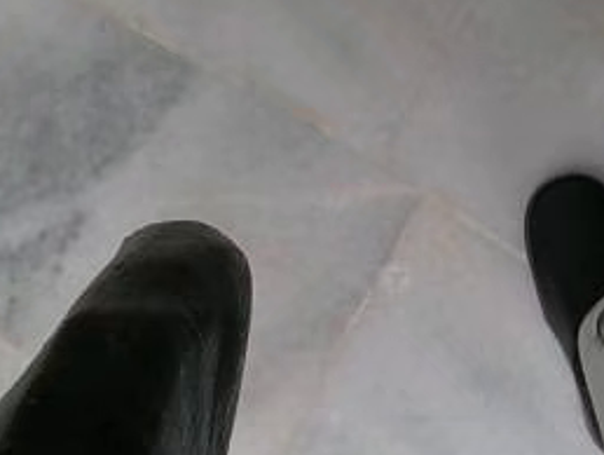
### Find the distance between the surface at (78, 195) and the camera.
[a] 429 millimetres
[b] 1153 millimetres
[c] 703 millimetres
[c]

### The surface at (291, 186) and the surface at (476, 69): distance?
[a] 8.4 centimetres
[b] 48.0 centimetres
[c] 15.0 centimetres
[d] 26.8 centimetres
[c]

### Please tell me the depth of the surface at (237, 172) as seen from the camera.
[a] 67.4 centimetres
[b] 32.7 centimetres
[a]

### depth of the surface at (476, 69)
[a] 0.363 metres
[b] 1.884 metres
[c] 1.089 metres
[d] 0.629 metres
[d]

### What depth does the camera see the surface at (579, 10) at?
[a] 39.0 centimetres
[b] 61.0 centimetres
[b]

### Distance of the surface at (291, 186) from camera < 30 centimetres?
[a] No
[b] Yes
[a]

